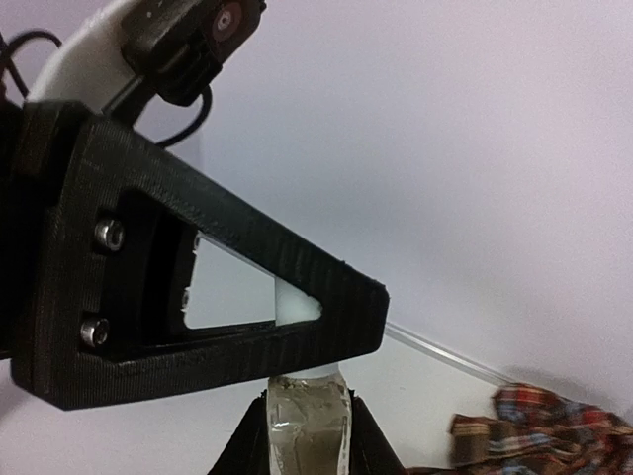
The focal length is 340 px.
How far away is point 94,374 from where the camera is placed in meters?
0.06

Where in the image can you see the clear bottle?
[309, 426]

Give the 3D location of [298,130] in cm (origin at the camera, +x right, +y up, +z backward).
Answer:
(-2.2, 21.5, -65.7)

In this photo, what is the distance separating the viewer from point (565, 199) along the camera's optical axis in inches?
16.26

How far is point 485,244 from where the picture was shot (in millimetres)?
526

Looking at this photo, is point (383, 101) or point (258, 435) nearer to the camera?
point (258, 435)

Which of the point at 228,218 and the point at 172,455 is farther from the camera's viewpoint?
the point at 172,455

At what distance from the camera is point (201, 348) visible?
7.0 centimetres

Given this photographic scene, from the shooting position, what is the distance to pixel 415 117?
51.0 centimetres

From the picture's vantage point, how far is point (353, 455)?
7.1cm

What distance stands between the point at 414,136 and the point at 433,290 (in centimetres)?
29.2

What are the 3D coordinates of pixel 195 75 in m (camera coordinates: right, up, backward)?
(-0.041, 0.059, -0.109)

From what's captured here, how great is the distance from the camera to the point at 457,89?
0.45m

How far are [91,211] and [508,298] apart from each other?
2.058ft

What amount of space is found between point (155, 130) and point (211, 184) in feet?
2.36

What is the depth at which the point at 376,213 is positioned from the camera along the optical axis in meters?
0.63

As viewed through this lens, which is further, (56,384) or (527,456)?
(527,456)

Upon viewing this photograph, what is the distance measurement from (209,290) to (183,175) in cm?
70.9
